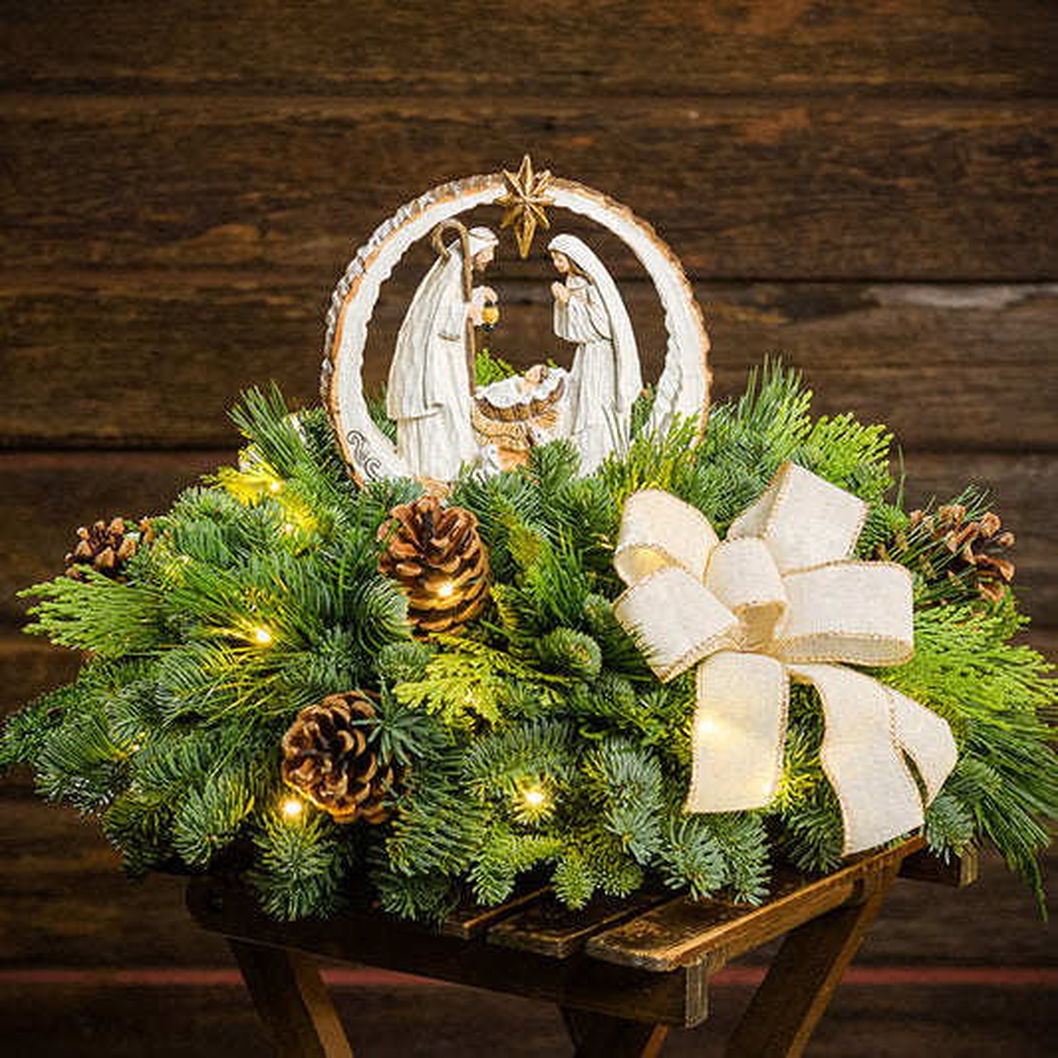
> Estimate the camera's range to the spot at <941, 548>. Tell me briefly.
About 114.9 cm from the camera.
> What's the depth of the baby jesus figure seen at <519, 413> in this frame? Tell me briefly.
Depth: 121.4 cm.
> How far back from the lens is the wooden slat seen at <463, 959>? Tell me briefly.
102.3 cm, roughly.
